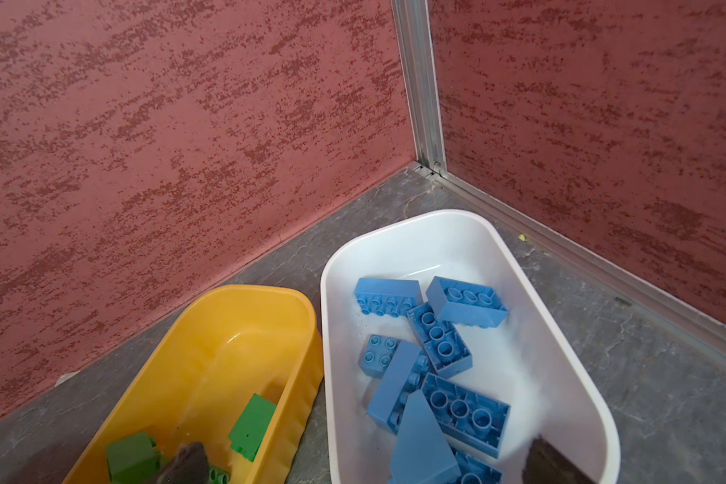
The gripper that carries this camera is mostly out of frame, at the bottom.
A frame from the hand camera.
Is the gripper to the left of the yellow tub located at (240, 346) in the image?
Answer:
no
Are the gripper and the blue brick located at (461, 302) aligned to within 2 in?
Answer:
no
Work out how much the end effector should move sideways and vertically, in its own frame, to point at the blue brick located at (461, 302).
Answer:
To line the gripper up with the blue brick located at (461, 302) in its own frame, it should move 87 mm to the right and 54 mm down.
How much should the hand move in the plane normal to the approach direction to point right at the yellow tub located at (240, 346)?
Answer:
It's 133 mm to the left and 143 mm down.
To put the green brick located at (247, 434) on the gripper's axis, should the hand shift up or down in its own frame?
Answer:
Shift down.
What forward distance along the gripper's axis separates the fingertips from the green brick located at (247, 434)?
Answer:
Something like 123 mm.
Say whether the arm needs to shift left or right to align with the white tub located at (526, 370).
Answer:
Easy: right.
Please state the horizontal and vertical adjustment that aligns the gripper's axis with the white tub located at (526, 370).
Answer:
To line the gripper up with the white tub located at (526, 370) in its own frame, it should move 134 mm to the right and 92 mm down.
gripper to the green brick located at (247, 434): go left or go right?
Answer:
Hmm, left.
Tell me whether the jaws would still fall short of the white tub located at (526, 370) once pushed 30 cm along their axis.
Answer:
no
